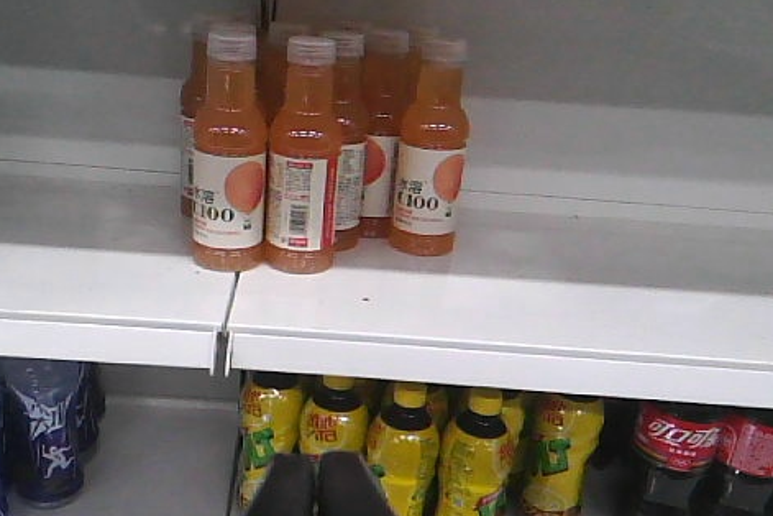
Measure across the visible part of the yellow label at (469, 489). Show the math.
True size: about 5.4 cm
Opposite edges: (441, 484), (499, 496)
Apparent size = sqrt((499 - 441)^2 + (496 - 484)^2) = 59 px
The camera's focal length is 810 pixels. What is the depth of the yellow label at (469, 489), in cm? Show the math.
Depth = focal length * true size / apparent size = 810 * 5.4 / 59 = 74.1 cm
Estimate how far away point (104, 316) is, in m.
0.629
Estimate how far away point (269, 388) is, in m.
0.791
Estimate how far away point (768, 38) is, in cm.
85.0
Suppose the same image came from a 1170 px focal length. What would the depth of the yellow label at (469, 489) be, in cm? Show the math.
Depth = focal length * true size / apparent size = 1170 * 5.4 / 59 = 107.1 cm
